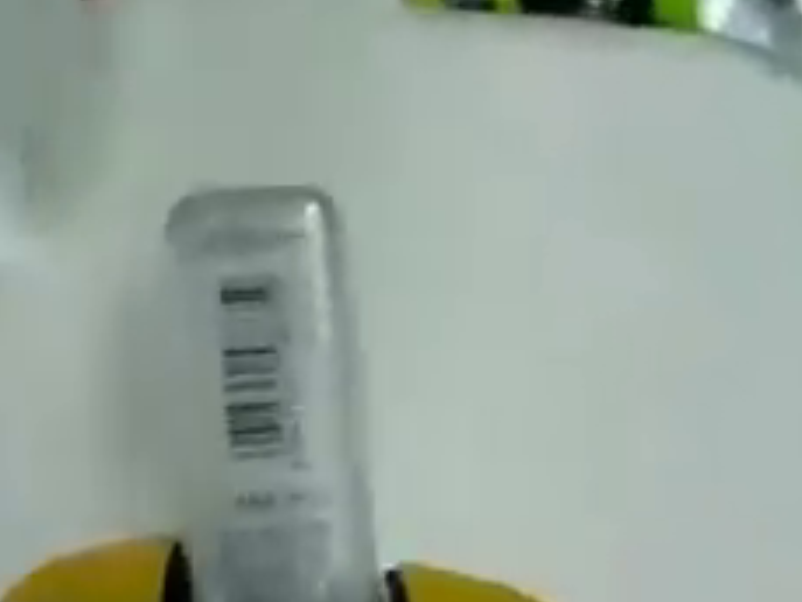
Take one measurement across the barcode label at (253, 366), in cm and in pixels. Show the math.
True span: about 2.7 cm
Edges: (243, 276), (265, 460)
Apparent span = sqrt((265 - 243)^2 + (460 - 276)^2) = 185 px
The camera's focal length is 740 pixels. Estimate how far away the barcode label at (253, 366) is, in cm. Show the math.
Distance from the camera = focal length * true span / apparent span = 740 * 2.7 / 185 = 10.8 cm
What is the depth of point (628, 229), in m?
0.172
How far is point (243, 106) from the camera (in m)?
0.168
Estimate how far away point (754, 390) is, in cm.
16.3
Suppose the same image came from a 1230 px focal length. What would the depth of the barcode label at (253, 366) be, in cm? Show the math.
Distance from the camera = focal length * true span / apparent span = 1230 * 2.7 / 185 = 18.0 cm
